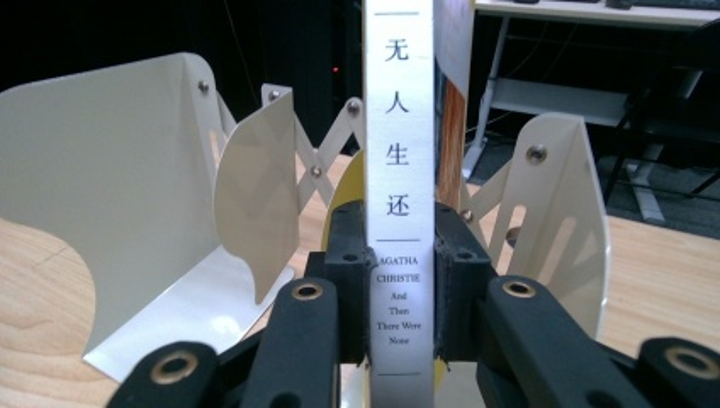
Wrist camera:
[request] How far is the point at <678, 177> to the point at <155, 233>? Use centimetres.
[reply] ~225.0 centimetres
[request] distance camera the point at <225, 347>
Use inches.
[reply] ~10.0 inches
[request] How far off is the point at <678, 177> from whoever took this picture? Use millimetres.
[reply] ~1754 millimetres
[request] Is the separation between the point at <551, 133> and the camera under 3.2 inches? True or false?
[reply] false
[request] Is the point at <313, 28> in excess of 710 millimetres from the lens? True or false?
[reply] true
